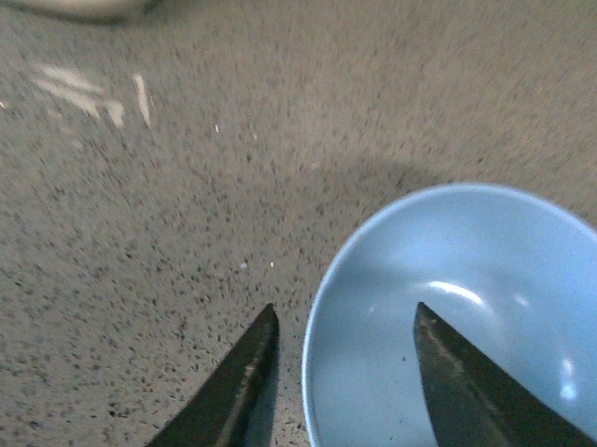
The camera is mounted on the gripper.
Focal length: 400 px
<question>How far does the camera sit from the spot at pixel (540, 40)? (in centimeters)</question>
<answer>Around 28.2 centimeters.</answer>
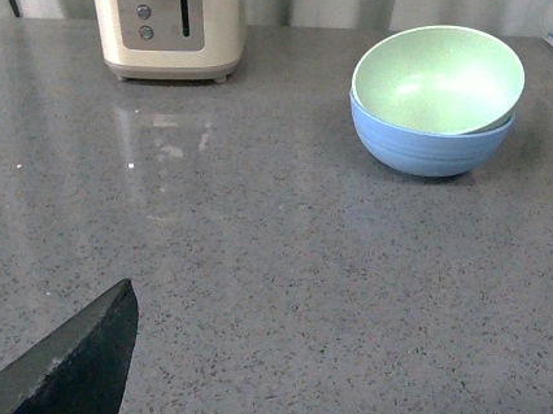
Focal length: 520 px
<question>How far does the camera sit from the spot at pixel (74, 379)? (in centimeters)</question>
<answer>Around 7.8 centimeters.</answer>
